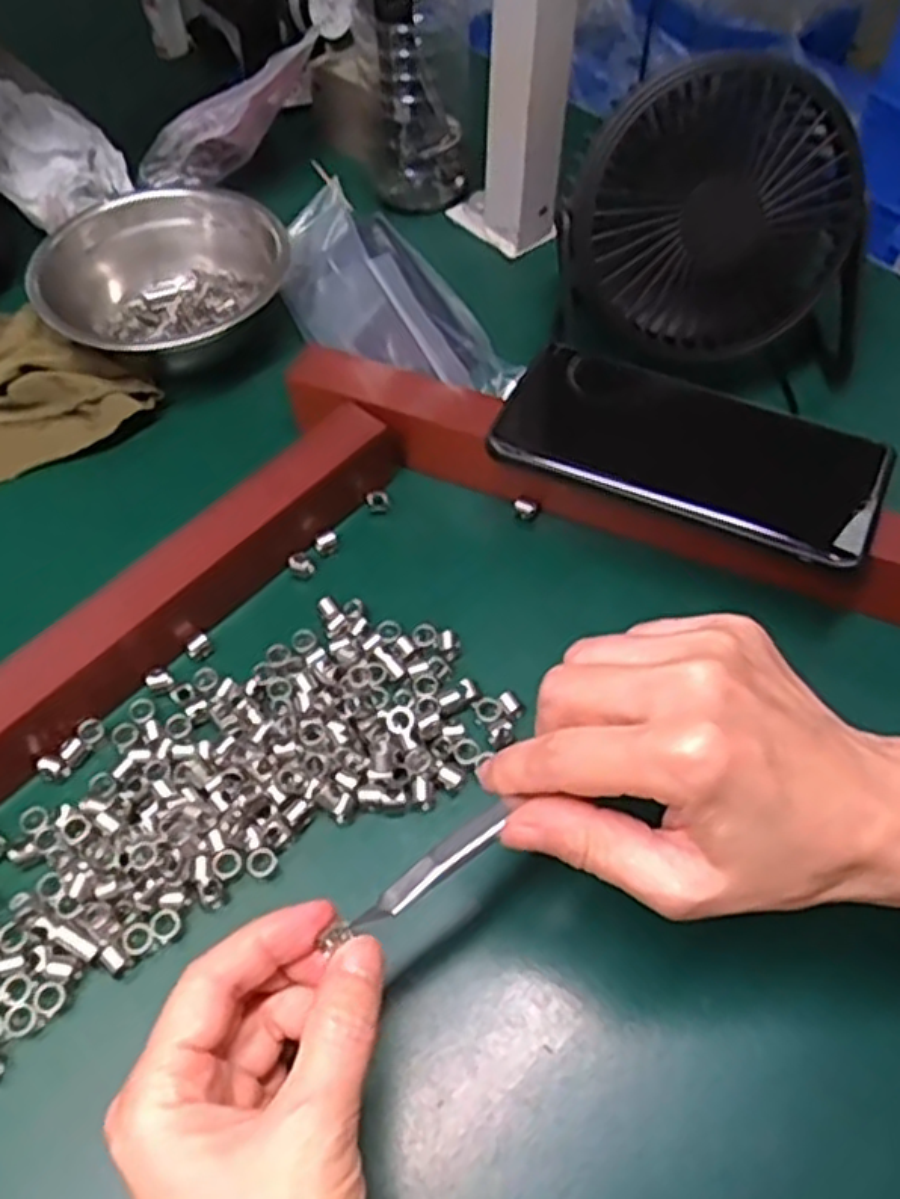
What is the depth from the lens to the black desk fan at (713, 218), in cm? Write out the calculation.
Opposite edges: (720, 52), (720, 379)
Physical size parallel to the image plane ≈ 15.0 cm
Apparent size = 379 − 52 = 327 px
Focal length ≈ 910 px
Distance from the camera = focal length × physical size ÷ apparent size = 910 × 15.0 ÷ 327 = 41.7 cm
